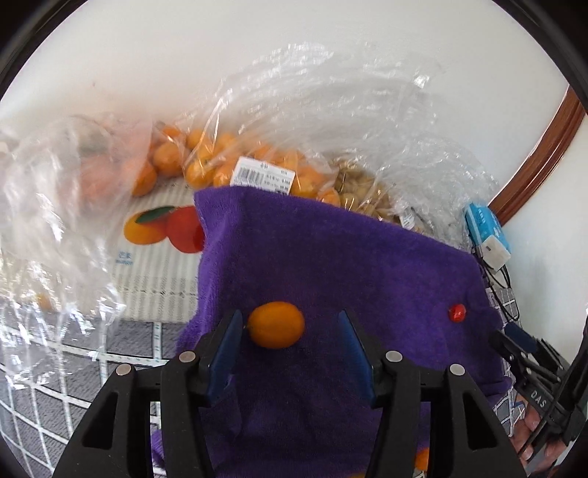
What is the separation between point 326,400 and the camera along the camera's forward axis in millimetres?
136

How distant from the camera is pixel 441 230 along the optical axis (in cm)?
26.7

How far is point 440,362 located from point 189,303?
9.58 inches

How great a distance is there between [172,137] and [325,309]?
0.229m

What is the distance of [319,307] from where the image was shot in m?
0.175

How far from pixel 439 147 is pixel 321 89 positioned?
0.176m

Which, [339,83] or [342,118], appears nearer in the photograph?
[339,83]

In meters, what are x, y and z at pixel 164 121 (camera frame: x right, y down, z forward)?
(-0.149, -0.158, 0.201)

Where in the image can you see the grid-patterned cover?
[48,389]

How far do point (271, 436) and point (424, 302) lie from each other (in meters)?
0.202

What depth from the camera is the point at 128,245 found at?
15.6 centimetres

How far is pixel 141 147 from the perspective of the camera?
14.6cm

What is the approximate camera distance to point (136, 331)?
0.120 metres

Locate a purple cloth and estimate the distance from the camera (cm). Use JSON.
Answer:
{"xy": [330, 279], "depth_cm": 19.3}

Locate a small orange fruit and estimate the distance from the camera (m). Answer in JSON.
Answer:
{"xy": [275, 324], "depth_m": 0.133}

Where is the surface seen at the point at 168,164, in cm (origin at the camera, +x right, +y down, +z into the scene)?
(-12.4, -9.3, 19.4)

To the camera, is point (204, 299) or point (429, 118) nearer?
point (204, 299)

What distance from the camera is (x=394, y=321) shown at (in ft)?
0.623

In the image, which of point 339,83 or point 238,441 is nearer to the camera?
point 238,441

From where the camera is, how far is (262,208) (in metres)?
0.173
